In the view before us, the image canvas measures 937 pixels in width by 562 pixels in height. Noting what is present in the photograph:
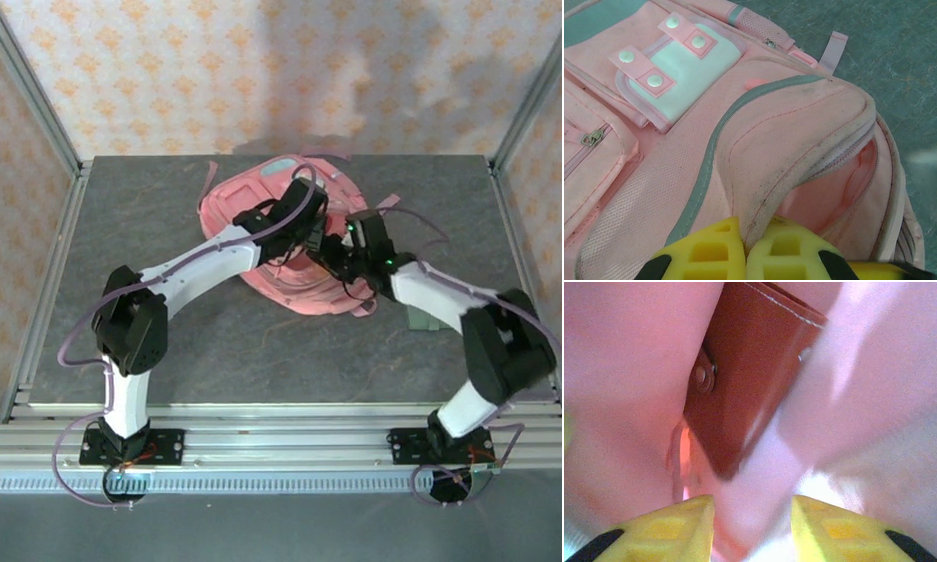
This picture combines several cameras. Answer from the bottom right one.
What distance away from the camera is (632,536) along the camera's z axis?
6.1cm

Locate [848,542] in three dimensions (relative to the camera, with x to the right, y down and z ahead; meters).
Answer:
(0.025, 0.032, 0.059)

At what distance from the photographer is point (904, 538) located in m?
0.060

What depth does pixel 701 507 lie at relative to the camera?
0.257 feet

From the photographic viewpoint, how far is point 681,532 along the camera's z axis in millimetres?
64

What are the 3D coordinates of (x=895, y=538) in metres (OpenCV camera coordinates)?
(0.038, 0.032, 0.060)

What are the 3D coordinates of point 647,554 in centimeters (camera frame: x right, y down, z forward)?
(-2.8, 3.5, 5.9)

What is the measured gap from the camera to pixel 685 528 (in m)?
0.066

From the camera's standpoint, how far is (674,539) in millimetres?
61

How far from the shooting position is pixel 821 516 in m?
0.072

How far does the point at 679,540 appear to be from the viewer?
0.196 feet

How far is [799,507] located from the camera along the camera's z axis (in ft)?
0.264
